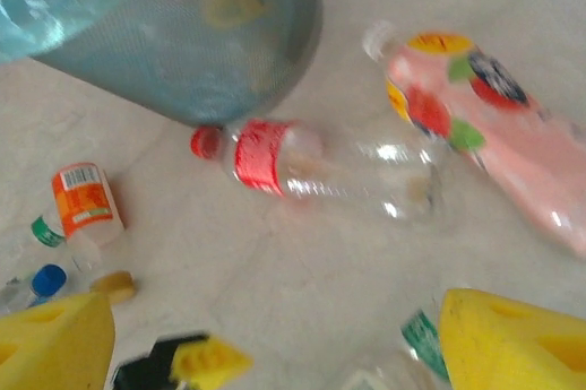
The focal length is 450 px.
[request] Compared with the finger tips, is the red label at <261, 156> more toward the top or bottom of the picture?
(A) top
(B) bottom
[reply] (A) top
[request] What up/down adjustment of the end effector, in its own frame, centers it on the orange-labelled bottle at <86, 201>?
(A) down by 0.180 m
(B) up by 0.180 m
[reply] (A) down by 0.180 m
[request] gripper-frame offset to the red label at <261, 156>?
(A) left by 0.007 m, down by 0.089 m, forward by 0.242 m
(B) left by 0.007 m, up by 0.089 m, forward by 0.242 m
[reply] (A) left by 0.007 m, down by 0.089 m, forward by 0.242 m
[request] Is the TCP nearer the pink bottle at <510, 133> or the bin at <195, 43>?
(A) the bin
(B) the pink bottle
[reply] (B) the pink bottle
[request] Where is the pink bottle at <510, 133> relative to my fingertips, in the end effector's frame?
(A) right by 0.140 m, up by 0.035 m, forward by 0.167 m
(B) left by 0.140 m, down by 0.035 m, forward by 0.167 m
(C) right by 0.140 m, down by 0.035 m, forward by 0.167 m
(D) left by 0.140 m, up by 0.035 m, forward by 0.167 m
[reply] (C) right by 0.140 m, down by 0.035 m, forward by 0.167 m
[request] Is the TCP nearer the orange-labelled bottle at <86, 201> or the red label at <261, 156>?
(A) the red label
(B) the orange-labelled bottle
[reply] (A) the red label
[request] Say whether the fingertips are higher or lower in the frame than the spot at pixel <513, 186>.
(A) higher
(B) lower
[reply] (B) lower
